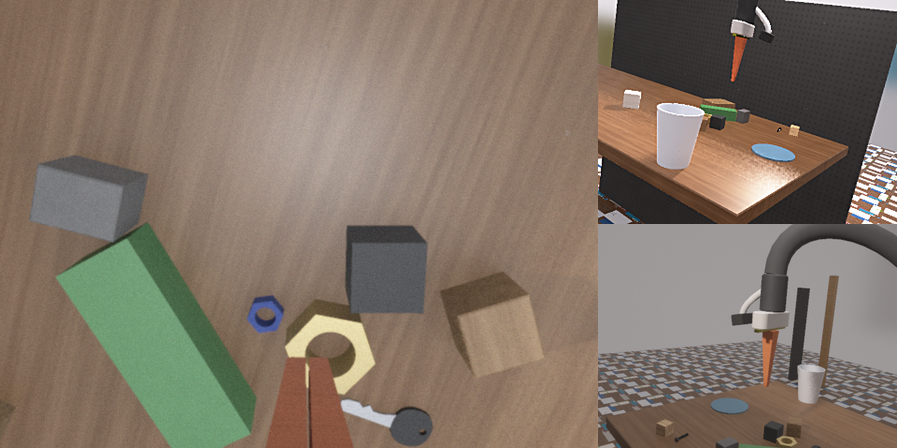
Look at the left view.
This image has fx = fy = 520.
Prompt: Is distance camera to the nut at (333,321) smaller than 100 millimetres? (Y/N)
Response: N

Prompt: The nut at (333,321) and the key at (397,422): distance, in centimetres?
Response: Roughly 7.7 centimetres

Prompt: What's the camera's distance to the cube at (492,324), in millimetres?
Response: Roughly 233 millimetres

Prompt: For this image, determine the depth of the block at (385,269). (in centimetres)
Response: Roughly 22.8 centimetres

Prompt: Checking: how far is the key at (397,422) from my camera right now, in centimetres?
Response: Roughly 27.9 centimetres

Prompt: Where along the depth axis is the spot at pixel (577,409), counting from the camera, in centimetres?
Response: Roughly 28.0 centimetres

